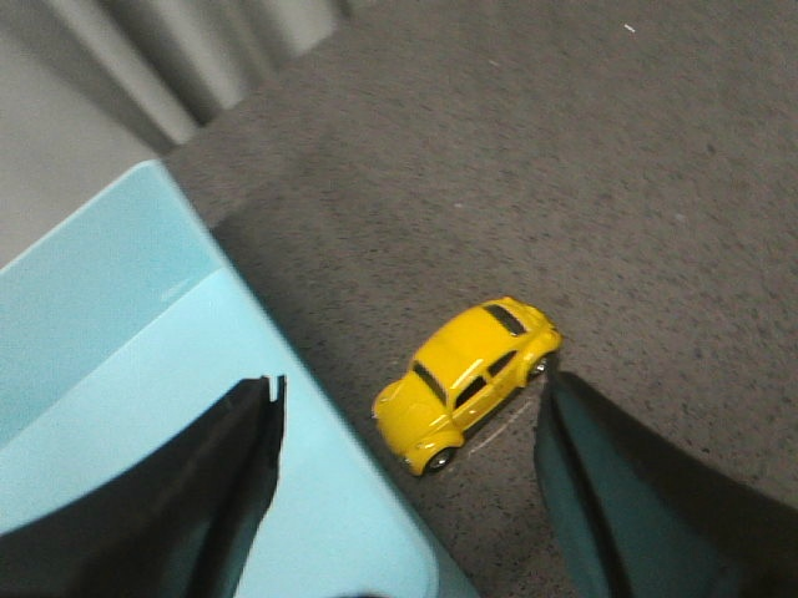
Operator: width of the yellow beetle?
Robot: Something like 4.6 centimeters.
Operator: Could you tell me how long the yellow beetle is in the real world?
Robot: 10.2 centimeters end to end.
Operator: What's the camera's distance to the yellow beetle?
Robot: Its depth is about 29.5 centimeters.
